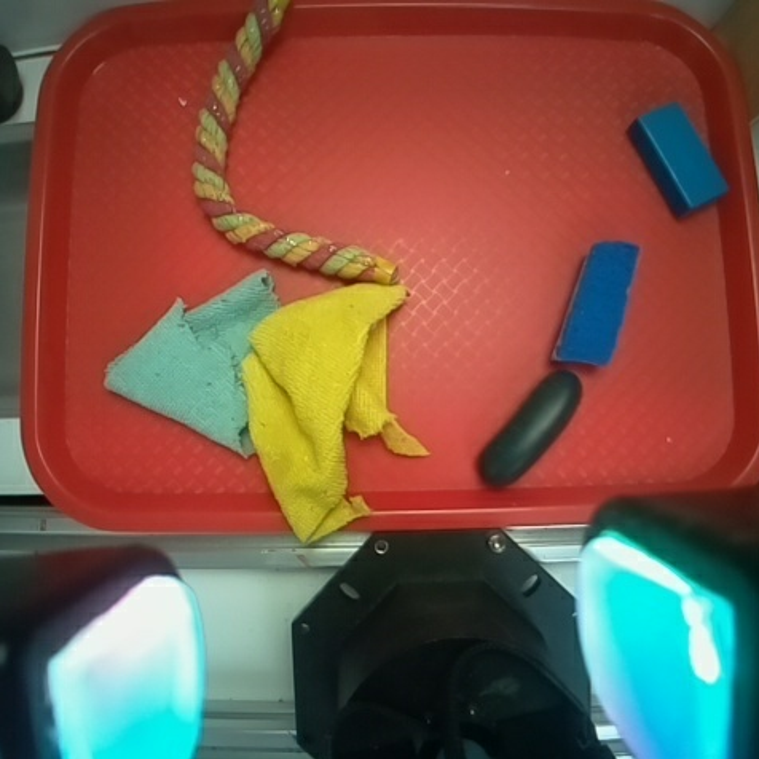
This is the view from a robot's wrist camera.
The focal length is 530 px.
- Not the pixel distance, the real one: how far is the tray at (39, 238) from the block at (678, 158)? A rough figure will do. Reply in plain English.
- The direct distance between the tray and the block works out to 359 millimetres.
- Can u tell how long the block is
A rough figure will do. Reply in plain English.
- In the real world, the longest dimension of the block is about 62 millimetres.
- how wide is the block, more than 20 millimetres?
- yep
